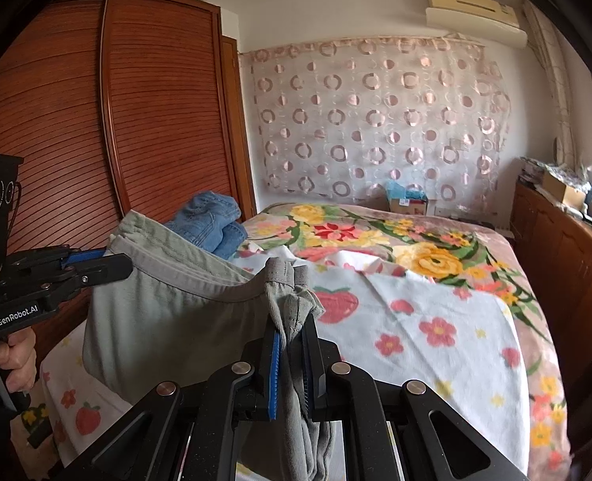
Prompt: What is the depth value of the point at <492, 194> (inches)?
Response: approximately 59.6 in

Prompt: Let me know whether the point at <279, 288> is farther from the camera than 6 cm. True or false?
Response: true

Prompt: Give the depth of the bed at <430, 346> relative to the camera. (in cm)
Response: approximately 23.2 cm

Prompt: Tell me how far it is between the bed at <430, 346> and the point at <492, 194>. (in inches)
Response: approximately 77.3 in

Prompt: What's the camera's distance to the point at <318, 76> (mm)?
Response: approximately 1766 mm

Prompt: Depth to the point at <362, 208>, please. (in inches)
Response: approximately 56.8 in

